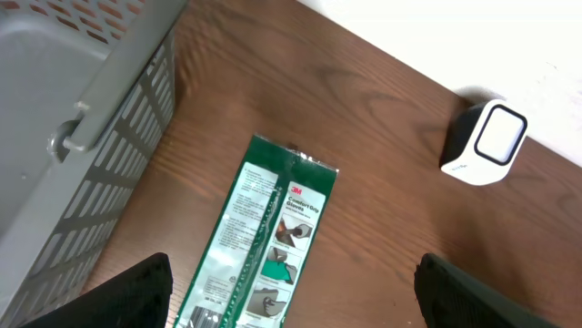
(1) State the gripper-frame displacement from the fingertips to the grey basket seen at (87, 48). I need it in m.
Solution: Left 0.260 metres; up 0.040 metres; forward 0.326 metres.
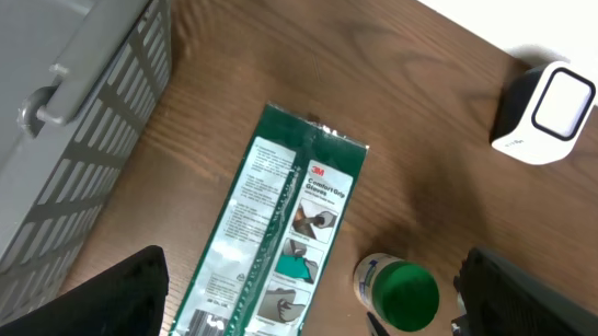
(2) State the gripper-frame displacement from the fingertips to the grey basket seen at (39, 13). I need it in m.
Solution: Left 0.286 metres; up 0.029 metres; forward 0.317 metres.
